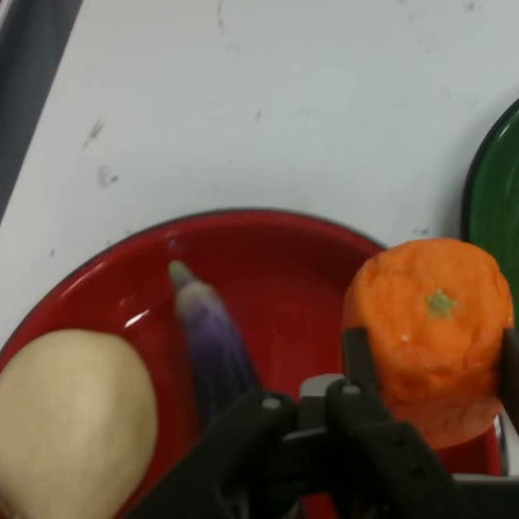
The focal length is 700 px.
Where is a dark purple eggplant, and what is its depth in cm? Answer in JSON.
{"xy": [217, 352], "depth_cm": 32.3}
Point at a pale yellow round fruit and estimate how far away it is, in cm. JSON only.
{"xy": [70, 420], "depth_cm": 29.1}
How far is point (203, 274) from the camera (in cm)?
36.9
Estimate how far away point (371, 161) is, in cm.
40.1
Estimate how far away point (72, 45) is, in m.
0.47
